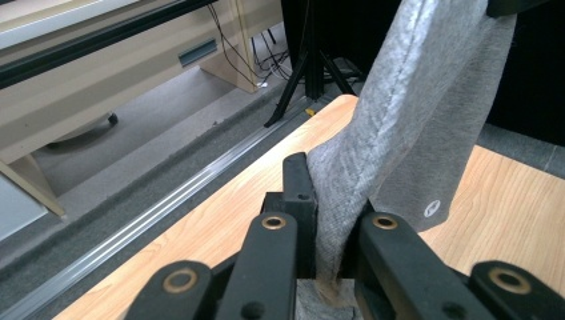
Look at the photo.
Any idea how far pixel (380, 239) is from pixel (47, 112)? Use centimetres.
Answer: 135.9 cm
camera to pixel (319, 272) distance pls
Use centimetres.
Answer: 8.7 cm
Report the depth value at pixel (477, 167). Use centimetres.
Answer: 48.8 cm
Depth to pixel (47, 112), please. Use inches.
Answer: 42.0 in
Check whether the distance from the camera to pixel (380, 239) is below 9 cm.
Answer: yes
